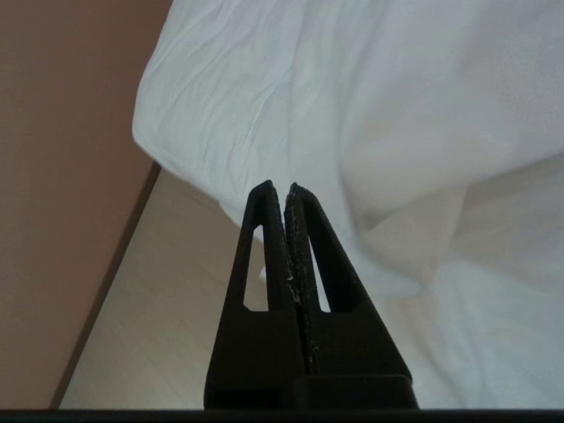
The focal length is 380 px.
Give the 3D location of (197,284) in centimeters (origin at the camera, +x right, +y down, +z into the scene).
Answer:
(-29.4, 25.1, 128.1)

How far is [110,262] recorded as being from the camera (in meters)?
1.576

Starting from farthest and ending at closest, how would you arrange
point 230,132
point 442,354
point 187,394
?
point 187,394, point 230,132, point 442,354

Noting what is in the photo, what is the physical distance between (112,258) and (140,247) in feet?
0.492

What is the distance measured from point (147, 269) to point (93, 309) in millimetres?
377

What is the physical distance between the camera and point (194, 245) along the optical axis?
1331 millimetres

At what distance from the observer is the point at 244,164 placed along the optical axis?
1.387ft

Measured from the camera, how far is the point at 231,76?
1.546ft

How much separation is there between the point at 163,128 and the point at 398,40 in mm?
381

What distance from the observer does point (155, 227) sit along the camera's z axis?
1.504 m

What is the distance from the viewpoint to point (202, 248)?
1.305 metres

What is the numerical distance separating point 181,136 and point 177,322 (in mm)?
955

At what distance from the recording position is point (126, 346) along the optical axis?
1461 millimetres

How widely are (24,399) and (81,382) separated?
0.785 ft

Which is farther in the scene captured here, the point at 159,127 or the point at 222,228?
the point at 222,228

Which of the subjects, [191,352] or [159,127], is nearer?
[159,127]

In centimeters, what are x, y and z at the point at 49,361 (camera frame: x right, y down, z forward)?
(-101.7, 65.2, 156.9)

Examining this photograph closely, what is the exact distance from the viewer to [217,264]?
48.87 inches

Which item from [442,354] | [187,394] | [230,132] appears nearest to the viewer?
[442,354]

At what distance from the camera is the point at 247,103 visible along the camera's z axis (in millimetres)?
441

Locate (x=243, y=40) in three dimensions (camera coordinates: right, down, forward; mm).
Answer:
(-50, -216, 476)

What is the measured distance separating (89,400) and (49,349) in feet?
0.908
